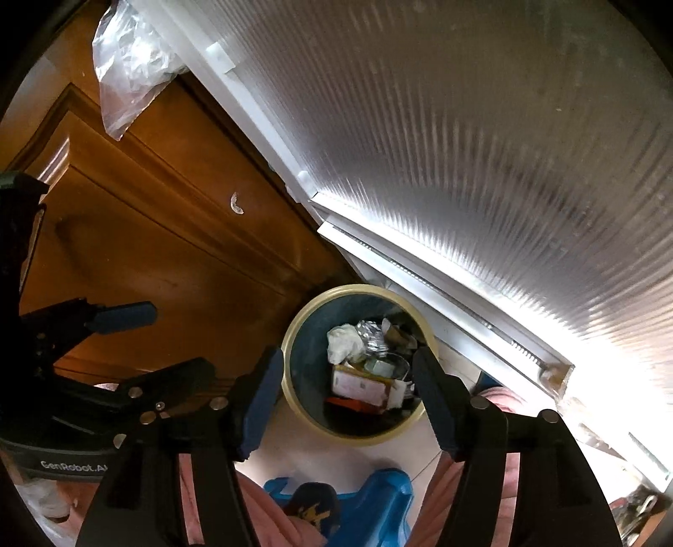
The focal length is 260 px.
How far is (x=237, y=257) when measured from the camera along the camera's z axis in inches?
13.14

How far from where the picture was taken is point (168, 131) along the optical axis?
6.51 inches

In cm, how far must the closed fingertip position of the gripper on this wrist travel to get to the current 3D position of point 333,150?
14.0

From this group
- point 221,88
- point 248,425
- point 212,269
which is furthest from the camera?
point 212,269

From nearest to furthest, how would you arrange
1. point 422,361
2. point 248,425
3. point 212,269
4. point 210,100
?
1. point 248,425
2. point 422,361
3. point 210,100
4. point 212,269

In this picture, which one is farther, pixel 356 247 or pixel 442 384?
pixel 356 247

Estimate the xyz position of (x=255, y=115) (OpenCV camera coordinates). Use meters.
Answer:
(-0.069, -0.130, 0.159)

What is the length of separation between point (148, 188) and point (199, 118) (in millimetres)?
84

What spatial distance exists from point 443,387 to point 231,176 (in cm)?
28.6

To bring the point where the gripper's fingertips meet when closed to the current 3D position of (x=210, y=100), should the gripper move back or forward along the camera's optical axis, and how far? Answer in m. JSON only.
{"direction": "forward", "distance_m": 0.043}

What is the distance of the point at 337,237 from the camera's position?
283 mm

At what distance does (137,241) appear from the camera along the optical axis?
0.678 ft

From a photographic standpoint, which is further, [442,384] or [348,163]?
[348,163]

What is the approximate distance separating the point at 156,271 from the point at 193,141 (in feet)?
0.501

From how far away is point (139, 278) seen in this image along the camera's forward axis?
0.756ft

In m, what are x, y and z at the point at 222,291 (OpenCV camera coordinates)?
(-0.180, 0.007, 0.349)

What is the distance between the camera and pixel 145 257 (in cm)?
22.5

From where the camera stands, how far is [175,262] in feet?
0.858

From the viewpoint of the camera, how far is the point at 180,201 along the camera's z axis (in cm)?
22.6

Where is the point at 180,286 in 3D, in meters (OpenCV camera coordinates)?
(-0.213, 0.000, 0.287)

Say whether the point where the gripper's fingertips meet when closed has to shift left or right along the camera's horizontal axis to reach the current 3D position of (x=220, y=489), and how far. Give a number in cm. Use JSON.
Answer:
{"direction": "left", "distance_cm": 3.0}

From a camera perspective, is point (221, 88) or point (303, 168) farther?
point (303, 168)

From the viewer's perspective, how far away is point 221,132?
8.22 inches

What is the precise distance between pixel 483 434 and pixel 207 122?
0.297 meters

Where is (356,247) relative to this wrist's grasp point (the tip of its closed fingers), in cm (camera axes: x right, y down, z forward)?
(1.0, -7.8, 14.3)

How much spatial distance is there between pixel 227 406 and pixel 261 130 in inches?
7.56

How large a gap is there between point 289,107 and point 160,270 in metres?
0.232
